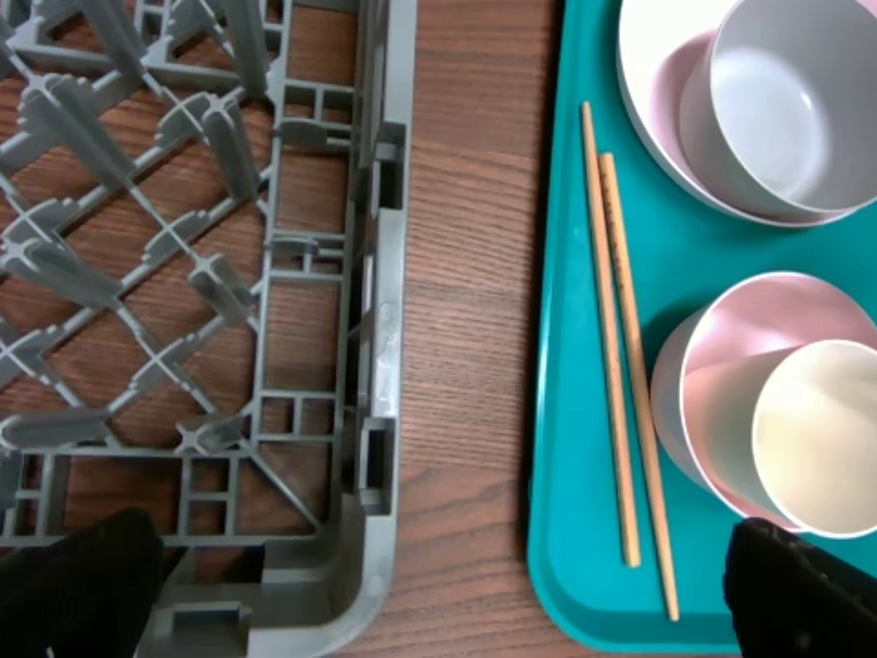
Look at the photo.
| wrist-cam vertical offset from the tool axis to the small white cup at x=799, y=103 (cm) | up 4.1 |
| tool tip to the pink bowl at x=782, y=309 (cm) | 26.5 |
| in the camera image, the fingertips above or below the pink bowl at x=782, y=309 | below |
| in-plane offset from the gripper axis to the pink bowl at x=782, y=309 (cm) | right 16.8, down 4.8 |
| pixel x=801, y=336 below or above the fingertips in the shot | above |
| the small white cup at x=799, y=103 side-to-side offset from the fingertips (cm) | right 20.6 |
